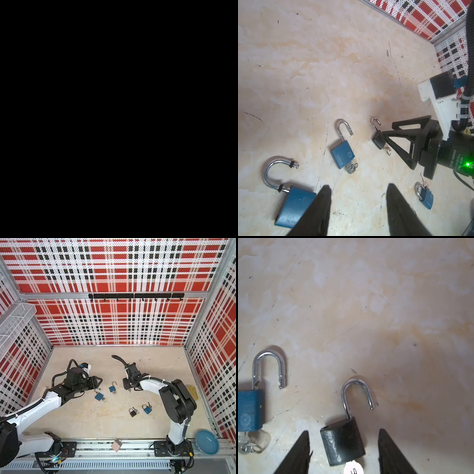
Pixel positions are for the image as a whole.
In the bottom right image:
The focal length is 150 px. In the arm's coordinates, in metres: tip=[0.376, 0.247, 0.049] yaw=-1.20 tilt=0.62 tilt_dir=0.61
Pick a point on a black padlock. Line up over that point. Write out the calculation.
Black padlock: pixel (341, 442)
Where the gripper would land: (345, 427)
Offset right in the picture ≈ -0.003 m
Offset up in the picture ≈ -0.012 m
Picture right, in the arm's axes = (cos(yaw), sin(yaw)) = (cos(-1.20), sin(-1.20)) = (0.362, -0.932)
Picture up, in the arm's axes = (-sin(yaw), cos(yaw)) = (0.932, 0.362)
Move = offset right * picture right + offset up * picture up = -0.003 * (0.362, -0.932) + (-0.012) * (0.932, 0.362) = (-0.012, -0.002) m
Target = tip + move = (0.376, 0.247) + (-0.012, -0.002) = (0.364, 0.245) m
Distance to move = sqrt((-0.012)^2 + (-0.002)^2) = 0.012 m
Lined up before moving (within 0.02 m)? 0.012 < 0.02, so yes
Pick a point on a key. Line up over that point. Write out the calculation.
Key: pixel (353, 472)
Where the gripper would land: (345, 427)
Offset right in the picture ≈ 0.004 m
Offset up in the picture ≈ -0.038 m
Picture right, in the arm's axes = (cos(yaw), sin(yaw)) = (cos(-1.20), sin(-1.20)) = (0.362, -0.932)
Picture up, in the arm's axes = (-sin(yaw), cos(yaw)) = (0.932, 0.362)
Move = offset right * picture right + offset up * picture up = 0.004 * (0.362, -0.932) + (-0.038) * (0.932, 0.362) = (-0.034, -0.017) m
Target = tip + move = (0.376, 0.247) + (-0.034, -0.017) = (0.342, 0.230) m
Distance to move = sqrt((-0.034)^2 + (-0.017)^2) = 0.038 m
Lined up before moving (within 0.02 m)? 0.038 >= 0.02, so no
